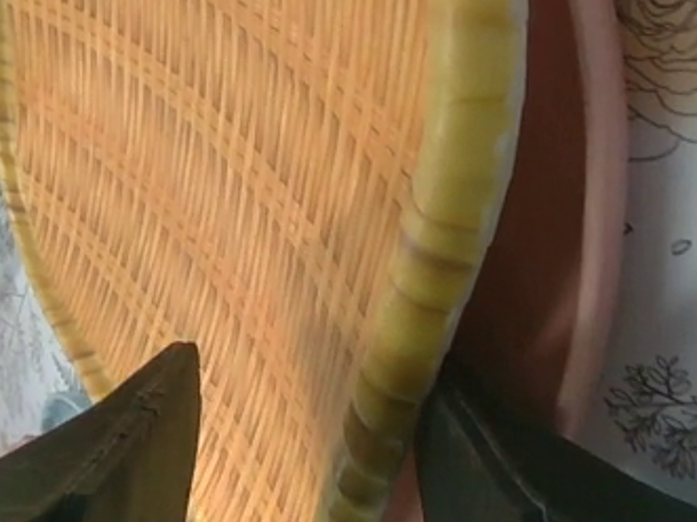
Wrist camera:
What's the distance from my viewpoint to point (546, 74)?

I'd say 117 millimeters.

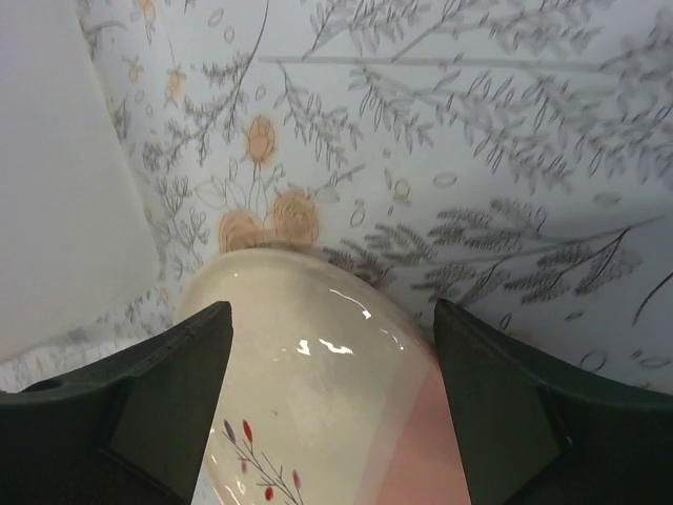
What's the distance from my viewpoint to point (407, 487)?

I'd say 175 millimeters.

